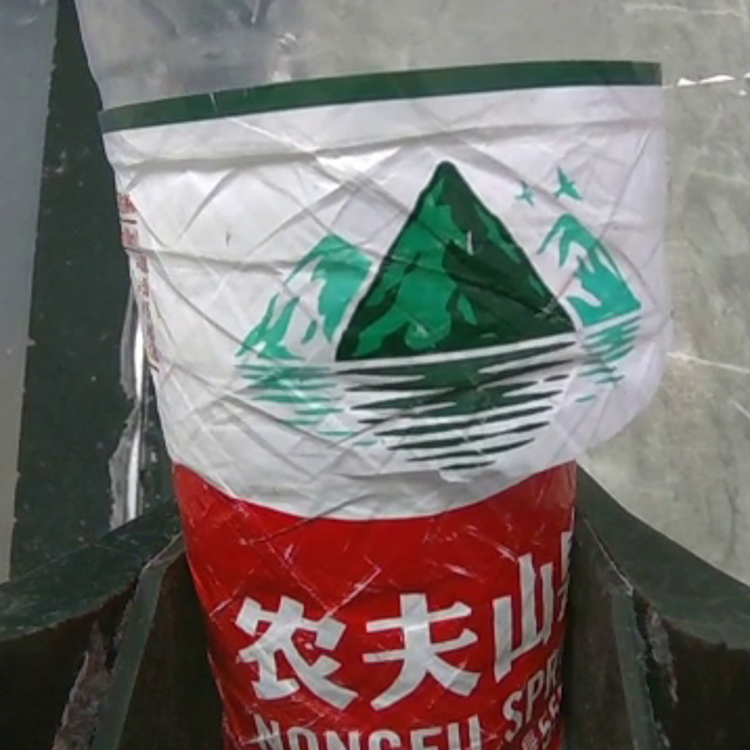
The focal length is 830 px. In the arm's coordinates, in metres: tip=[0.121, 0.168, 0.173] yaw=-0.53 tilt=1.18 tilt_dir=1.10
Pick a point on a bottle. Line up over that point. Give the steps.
Bottle: at (386, 160)
Spot straight below the gripper: (403, 462)
Error right in the picture ≈ 0.015 m, ignoring height (the point only appears left of the landing spot because of the viewpoint)
Error up in the picture ≈ 0.009 m
Picture right, in the arm's axes = (cos(yaw), sin(yaw)) = (cos(-0.53), sin(-0.53)) = (0.863, -0.506)
Picture up, in the arm's axes = (-sin(yaw), cos(yaw)) = (0.506, 0.863)
Move = error right * picture right + error up * picture up = 0.015 * (0.863, -0.506) + 0.009 * (0.506, 0.863) = (0.017, 0.000) m
Target = tip + move = (0.121, 0.168) + (0.017, 0.000) = (0.138, 0.168) m
Distance to move = sqrt(0.017^2 + 0.000^2) = 0.017 m
Lined up before the move (within 0.02 m)? 0.017 < 0.02, so yes
